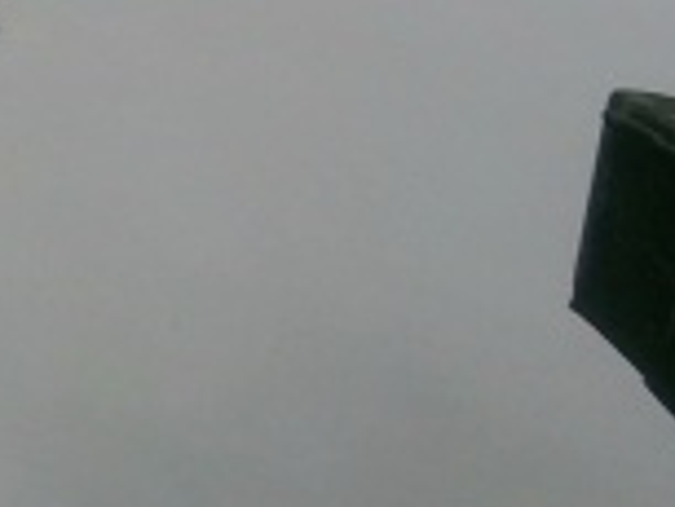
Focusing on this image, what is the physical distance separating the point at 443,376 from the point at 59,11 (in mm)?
158

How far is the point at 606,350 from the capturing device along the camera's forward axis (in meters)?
0.207

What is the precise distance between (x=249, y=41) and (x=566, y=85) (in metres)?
0.086

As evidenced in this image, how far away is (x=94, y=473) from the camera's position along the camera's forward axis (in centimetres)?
17.1

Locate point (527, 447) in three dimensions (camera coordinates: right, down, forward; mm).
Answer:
(33, 35, 189)

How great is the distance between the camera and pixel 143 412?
0.182m

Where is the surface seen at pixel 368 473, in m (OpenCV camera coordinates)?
(0.004, 0.039, 0.180)

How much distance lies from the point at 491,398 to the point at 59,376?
3.27 inches

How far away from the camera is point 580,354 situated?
0.206m

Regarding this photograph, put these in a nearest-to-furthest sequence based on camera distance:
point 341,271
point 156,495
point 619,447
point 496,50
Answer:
point 156,495 < point 619,447 < point 341,271 < point 496,50

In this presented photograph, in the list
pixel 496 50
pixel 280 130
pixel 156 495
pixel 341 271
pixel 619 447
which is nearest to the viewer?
pixel 156 495

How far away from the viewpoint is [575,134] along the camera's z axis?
25.7 cm

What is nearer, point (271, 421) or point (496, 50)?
point (271, 421)

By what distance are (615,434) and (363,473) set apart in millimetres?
48

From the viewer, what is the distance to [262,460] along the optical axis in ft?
0.586

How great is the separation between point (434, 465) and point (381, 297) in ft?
0.131

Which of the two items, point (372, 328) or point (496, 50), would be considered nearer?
point (372, 328)

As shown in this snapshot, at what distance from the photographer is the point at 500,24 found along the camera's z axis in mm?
289

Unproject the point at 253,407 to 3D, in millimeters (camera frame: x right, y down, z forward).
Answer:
(-17, 29, 186)

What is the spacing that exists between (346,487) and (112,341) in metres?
0.054

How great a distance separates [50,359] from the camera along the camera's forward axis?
0.187 meters

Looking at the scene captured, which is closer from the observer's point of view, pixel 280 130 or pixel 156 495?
pixel 156 495

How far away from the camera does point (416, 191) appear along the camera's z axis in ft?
0.768
